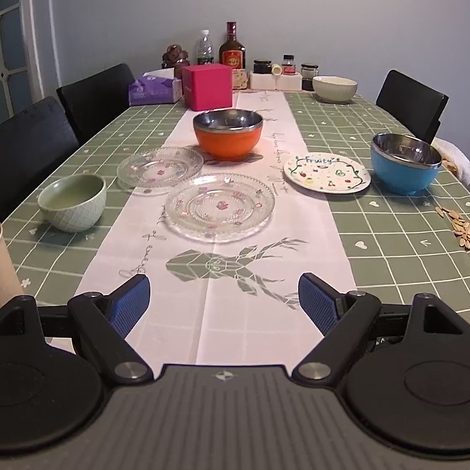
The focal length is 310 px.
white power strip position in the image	not in view
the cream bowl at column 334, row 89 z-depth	87.7 cm
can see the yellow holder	nope
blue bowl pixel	column 405, row 162
